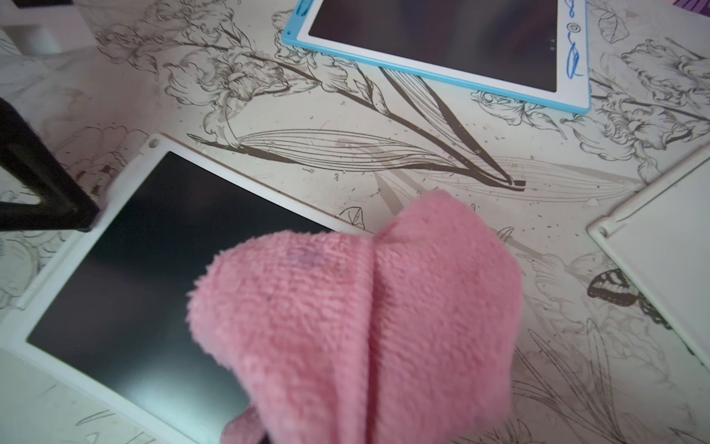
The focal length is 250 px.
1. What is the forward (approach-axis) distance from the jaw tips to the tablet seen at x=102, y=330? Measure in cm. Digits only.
4.9
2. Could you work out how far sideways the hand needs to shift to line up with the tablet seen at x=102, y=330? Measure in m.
left by 0.159
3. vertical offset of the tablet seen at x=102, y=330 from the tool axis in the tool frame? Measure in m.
down by 0.043
